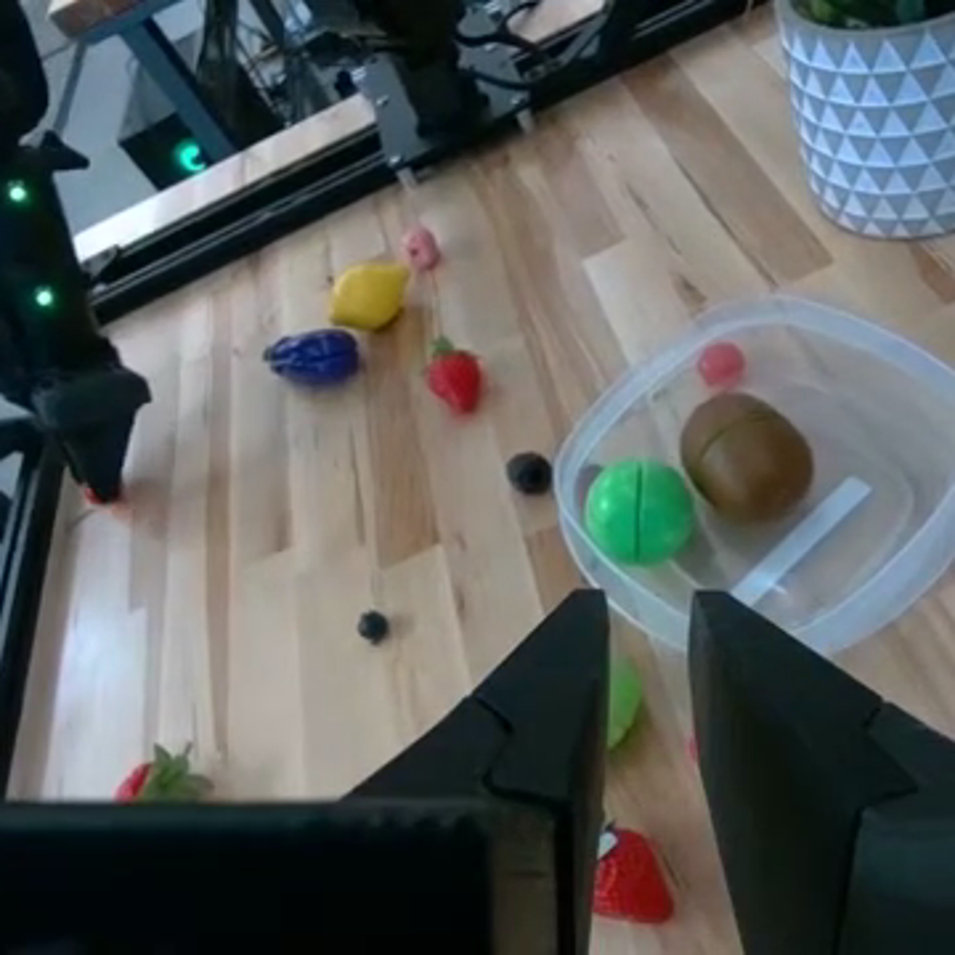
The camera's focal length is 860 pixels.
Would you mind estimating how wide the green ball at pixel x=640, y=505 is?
2 inches
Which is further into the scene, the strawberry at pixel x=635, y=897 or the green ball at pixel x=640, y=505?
The green ball
